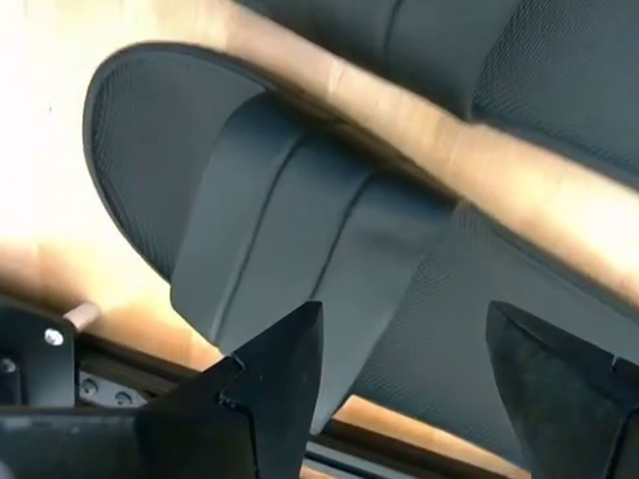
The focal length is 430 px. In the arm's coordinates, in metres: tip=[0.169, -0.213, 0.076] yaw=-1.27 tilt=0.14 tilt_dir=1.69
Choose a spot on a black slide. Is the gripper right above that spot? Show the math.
Black slide: pixel (274, 220)
Going straight down, the gripper lands at: (396, 298)
Offset right in the picture ≈ -0.036 m
Offset up in the picture ≈ 0.019 m
Picture right, in the arm's axes = (cos(yaw), sin(yaw)) = (cos(-1.27), sin(-1.27)) = (0.296, -0.955)
Picture up, in the arm's axes = (-sin(yaw), cos(yaw)) = (0.955, 0.296)
Move = offset right × picture right + offset up × picture up = -0.036 × (0.296, -0.955) + 0.019 × (0.955, 0.296) = (0.007, 0.040) m
New position = tip + move = (0.169, -0.213) + (0.007, 0.040) = (0.176, -0.173) m
Length of the move = √(0.007² + 0.040²) = 0.041 m
Lined up (within 0.02 m)? 0.041 ≥ 0.02, so no
